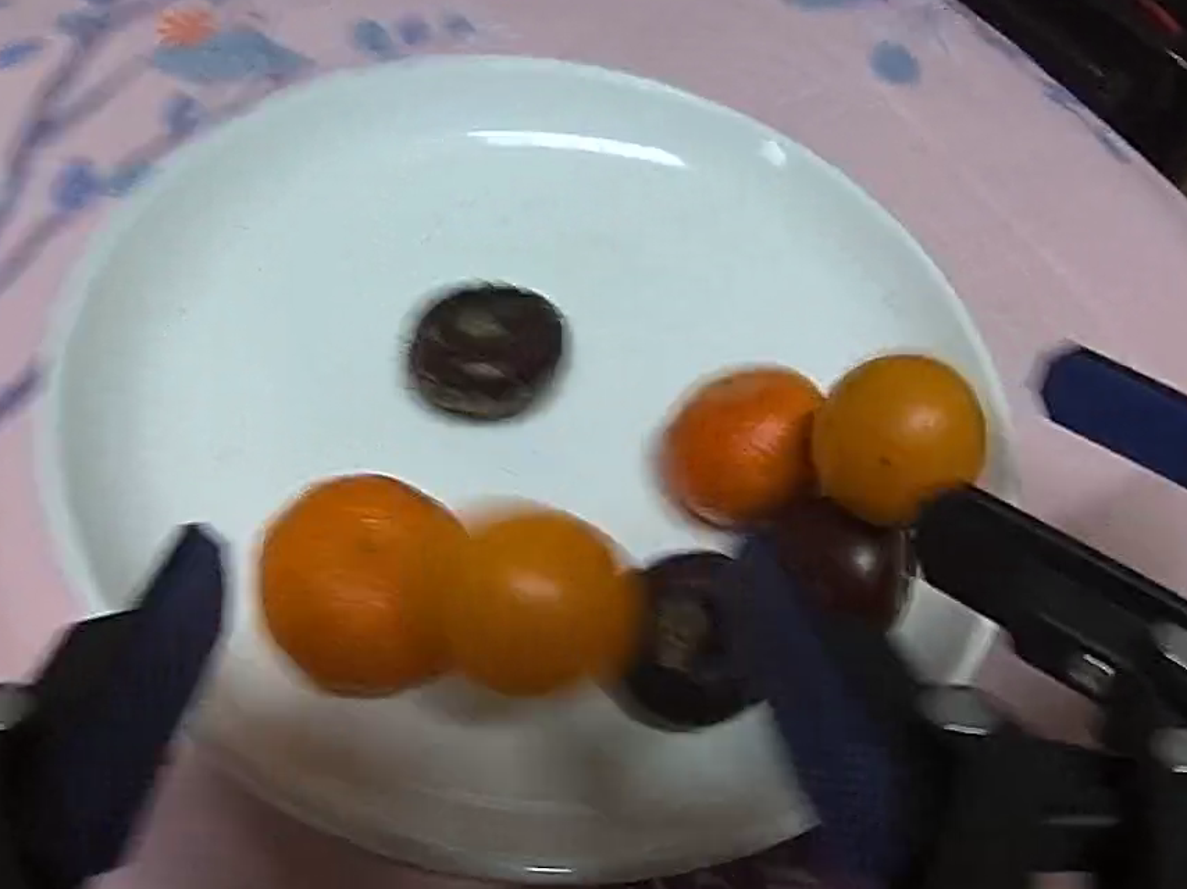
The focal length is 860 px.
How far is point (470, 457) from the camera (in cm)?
22.0
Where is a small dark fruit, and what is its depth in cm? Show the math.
Pixel: (484, 346)
Edges: (413, 333), (559, 370)
Span in the image = √((559 - 413)² + (370 - 333)²) = 151 px
True span ≈ 3.9 cm
Depth = focal length × true span / span in the image = 860 × 3.9 / 151 = 22.2 cm
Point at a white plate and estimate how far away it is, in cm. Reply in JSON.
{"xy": [236, 316], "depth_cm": 24.0}
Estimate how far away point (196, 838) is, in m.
0.152
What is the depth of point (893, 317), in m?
0.248
